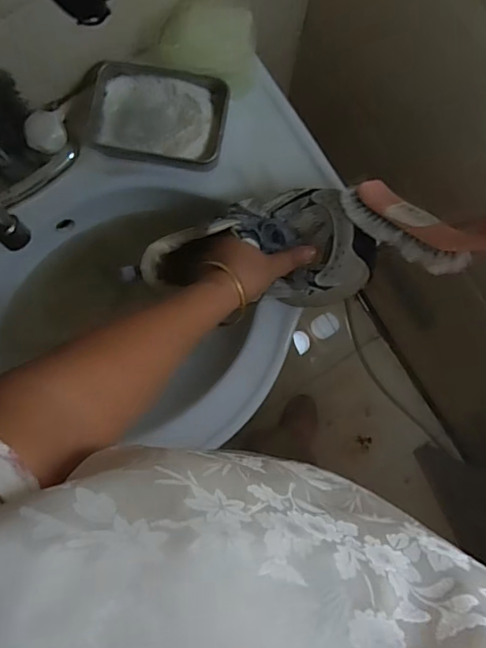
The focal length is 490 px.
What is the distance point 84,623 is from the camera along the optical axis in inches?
5.42

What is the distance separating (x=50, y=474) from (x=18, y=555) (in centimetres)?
14.1

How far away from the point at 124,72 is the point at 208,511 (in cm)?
51.1

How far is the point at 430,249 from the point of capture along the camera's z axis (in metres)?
0.39

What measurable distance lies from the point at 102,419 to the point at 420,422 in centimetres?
111.0

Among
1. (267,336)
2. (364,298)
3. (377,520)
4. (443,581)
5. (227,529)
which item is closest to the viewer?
(227,529)

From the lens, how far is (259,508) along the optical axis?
0.729 ft

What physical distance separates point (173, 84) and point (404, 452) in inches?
41.95

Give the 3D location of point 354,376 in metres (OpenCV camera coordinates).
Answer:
(0.292, 0.137, 1.291)

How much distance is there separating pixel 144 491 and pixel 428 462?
3.970ft

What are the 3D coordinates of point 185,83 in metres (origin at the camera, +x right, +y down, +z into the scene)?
(-0.064, -0.264, 0.544)

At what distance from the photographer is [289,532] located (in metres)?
0.21

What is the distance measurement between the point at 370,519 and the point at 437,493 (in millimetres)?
1114

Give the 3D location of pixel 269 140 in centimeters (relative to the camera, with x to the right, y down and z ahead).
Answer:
(3.0, -20.9, 56.3)

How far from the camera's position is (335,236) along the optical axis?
449mm

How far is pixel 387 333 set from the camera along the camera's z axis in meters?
1.23

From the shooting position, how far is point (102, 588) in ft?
0.49

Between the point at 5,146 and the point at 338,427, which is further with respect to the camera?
the point at 338,427

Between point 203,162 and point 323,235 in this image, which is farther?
point 203,162

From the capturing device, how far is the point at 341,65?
0.68m

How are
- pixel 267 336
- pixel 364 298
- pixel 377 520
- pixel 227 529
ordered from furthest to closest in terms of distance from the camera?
pixel 364 298
pixel 267 336
pixel 377 520
pixel 227 529

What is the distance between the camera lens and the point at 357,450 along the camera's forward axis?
1.30 metres

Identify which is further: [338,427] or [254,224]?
[338,427]
